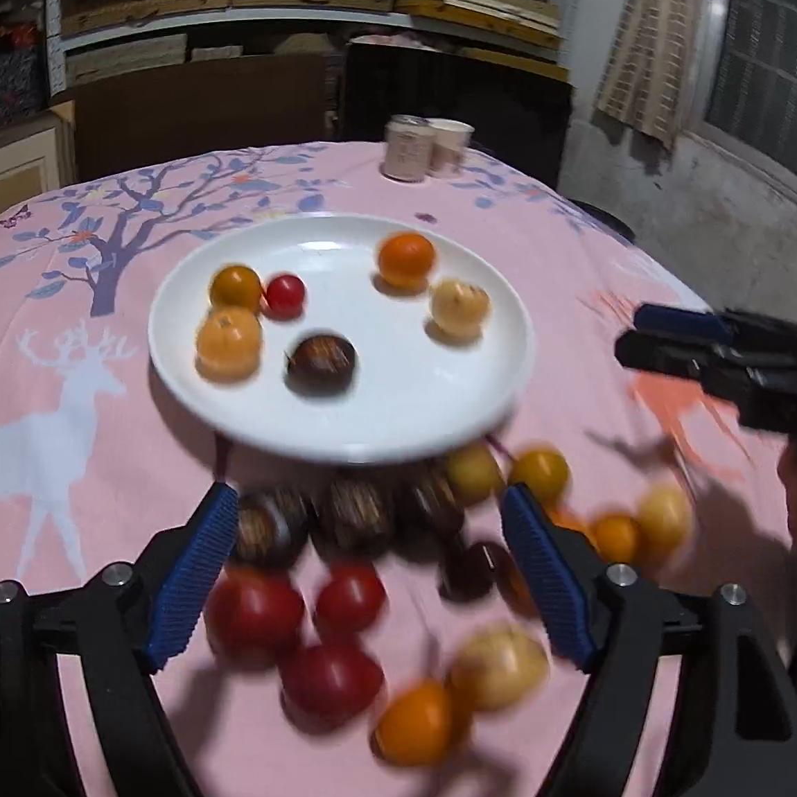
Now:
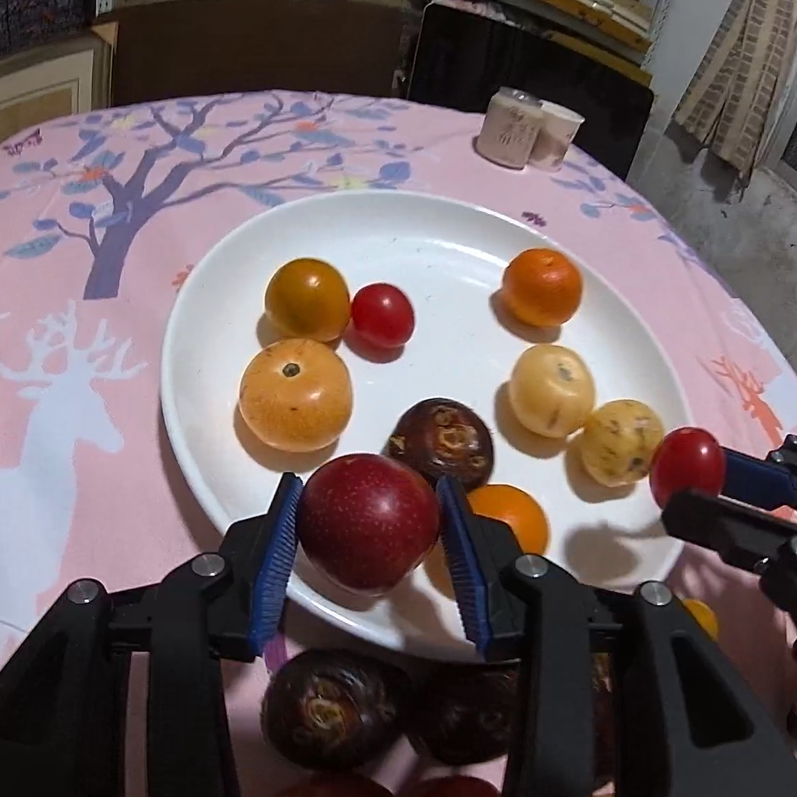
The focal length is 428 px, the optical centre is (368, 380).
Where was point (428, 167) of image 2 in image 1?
[339, 194]
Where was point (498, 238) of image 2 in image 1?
[379, 234]
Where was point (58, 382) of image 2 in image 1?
[80, 364]
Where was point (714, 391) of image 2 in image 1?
[591, 319]
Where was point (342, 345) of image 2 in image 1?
[261, 314]
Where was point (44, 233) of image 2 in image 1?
[52, 280]
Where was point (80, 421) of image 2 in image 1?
[97, 383]
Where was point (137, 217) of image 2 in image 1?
[120, 262]
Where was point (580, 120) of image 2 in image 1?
[469, 129]
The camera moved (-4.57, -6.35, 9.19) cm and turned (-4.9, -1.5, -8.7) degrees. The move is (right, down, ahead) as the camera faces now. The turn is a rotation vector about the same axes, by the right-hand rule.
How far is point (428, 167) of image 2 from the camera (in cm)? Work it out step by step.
In image 1: (339, 194)
Lens distortion: too large to triangulate
Depth ~ 38.5 cm
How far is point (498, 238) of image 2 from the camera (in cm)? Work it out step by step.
In image 1: (379, 234)
Lens distortion: too large to triangulate
Depth ~ 26.4 cm
